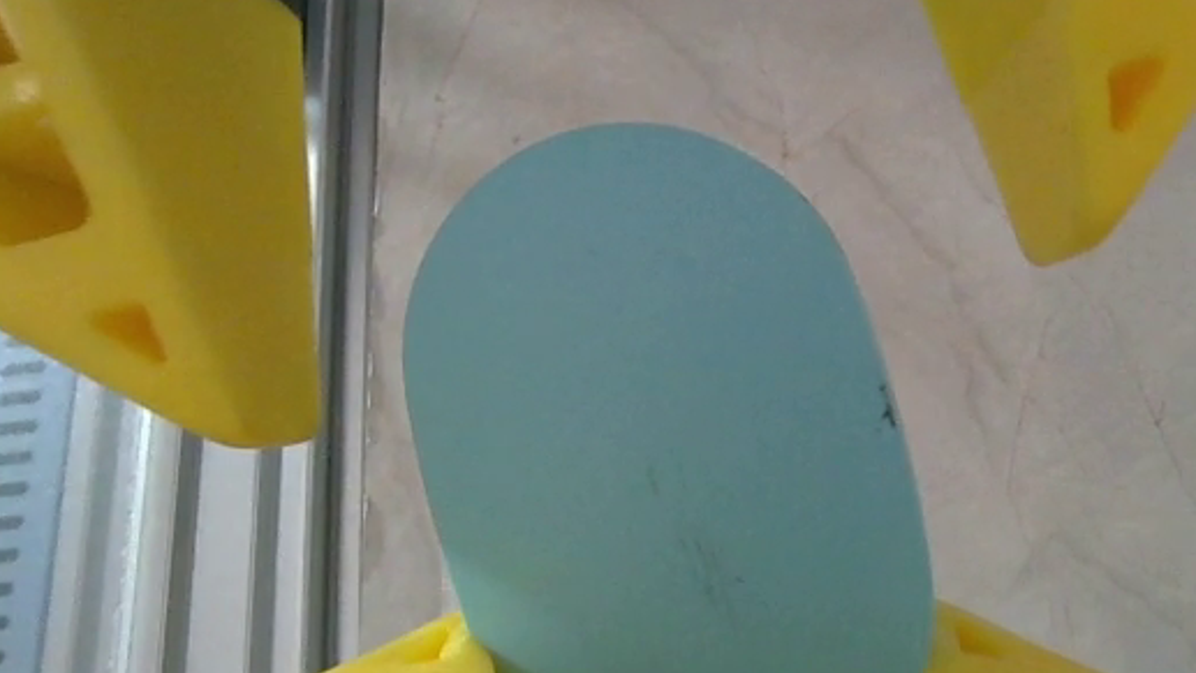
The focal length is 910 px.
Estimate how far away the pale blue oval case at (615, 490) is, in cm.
7.3
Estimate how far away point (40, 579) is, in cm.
30.4
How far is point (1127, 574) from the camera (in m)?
0.267
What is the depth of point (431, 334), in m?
0.075
